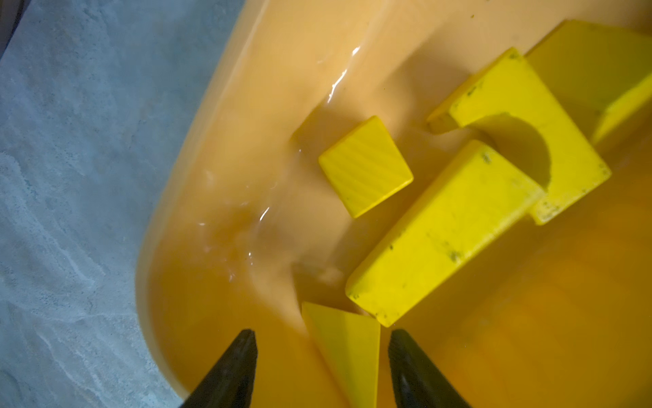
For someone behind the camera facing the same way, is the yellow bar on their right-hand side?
yes
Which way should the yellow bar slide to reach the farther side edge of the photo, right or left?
left
